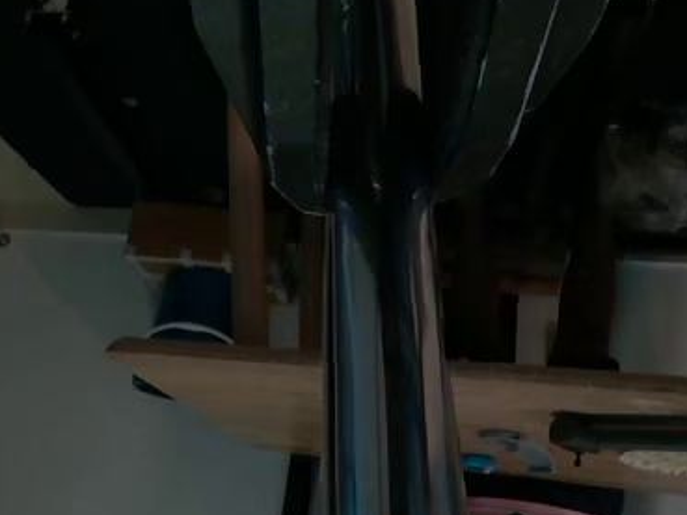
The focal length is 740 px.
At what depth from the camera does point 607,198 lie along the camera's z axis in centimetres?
134.9

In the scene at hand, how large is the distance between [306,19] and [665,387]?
0.718 meters

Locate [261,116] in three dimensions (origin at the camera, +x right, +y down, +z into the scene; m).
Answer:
(-0.009, -0.016, 0.083)

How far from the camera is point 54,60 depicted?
114.2 centimetres

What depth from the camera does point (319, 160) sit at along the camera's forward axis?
94 millimetres

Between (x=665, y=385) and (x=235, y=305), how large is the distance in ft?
1.539

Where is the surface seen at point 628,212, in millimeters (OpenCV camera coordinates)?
(506, -79, 1340)

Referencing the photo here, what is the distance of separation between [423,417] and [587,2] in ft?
0.155

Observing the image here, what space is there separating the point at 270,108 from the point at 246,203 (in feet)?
2.690

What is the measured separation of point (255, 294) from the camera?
2.856 ft

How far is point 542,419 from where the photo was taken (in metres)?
0.818

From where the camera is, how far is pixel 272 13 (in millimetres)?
70

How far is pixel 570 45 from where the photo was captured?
0.085m

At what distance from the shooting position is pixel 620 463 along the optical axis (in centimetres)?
94.2

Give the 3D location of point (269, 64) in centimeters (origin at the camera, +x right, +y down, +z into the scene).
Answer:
(-0.8, -1.9, 7.4)

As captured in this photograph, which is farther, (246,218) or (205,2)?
(246,218)

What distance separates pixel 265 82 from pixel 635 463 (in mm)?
975

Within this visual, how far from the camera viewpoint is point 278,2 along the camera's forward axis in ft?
0.225

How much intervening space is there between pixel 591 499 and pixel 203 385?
0.663 m
